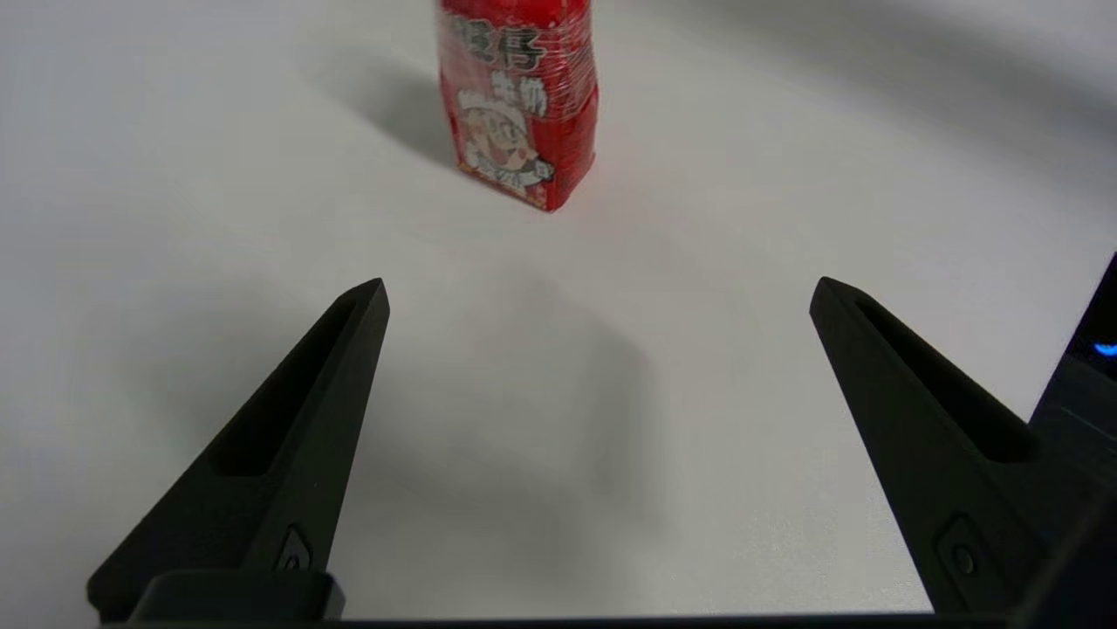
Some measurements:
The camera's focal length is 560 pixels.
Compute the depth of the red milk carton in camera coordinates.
0.171 metres
